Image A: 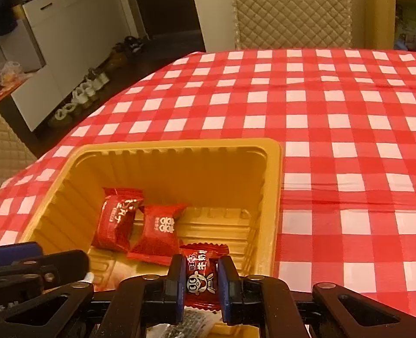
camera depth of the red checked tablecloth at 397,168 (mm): 311
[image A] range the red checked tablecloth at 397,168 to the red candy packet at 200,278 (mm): 285
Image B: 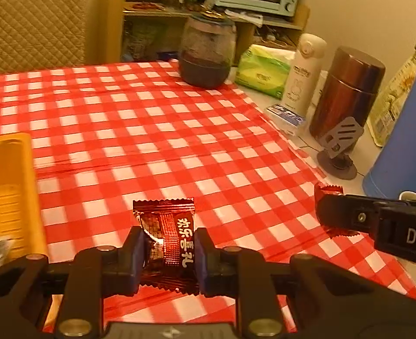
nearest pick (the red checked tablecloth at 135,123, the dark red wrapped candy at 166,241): dark red wrapped candy
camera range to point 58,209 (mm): 382
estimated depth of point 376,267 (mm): 412
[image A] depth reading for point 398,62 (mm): 487
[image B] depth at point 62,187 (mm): 411
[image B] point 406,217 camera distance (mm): 116
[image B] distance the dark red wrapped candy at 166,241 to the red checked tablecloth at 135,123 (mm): 453
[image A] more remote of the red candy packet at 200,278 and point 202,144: point 202,144
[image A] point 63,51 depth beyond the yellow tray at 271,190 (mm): 1946
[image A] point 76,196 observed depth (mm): 310
